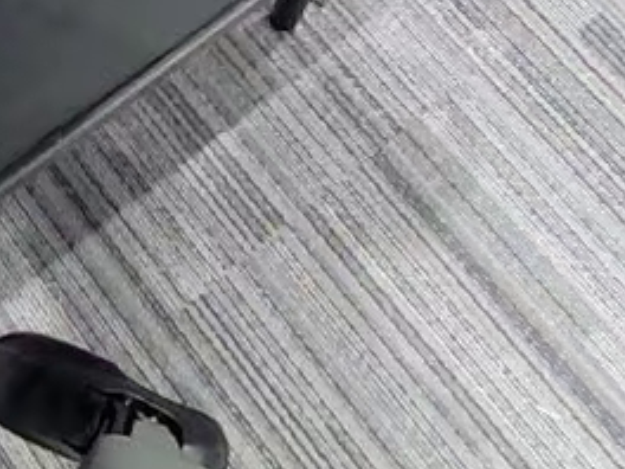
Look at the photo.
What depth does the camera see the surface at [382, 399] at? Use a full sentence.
By my estimate, the surface at [382, 399] is 22.7 inches from the camera.
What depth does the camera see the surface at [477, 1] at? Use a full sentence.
By my estimate, the surface at [477, 1] is 25.1 inches from the camera.
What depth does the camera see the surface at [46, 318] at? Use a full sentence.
By my estimate, the surface at [46, 318] is 21.3 inches from the camera.
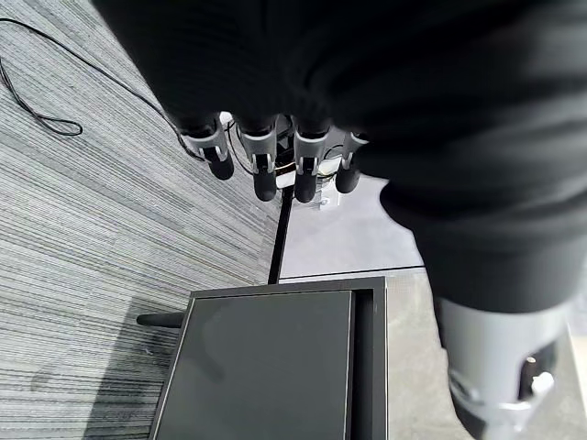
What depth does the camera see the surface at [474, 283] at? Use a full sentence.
By my estimate, the surface at [474, 283] is 2.7 inches from the camera.
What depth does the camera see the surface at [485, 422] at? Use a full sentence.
By my estimate, the surface at [485, 422] is 3.6 inches from the camera.
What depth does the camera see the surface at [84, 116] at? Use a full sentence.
By my estimate, the surface at [84, 116] is 26.0 inches from the camera.
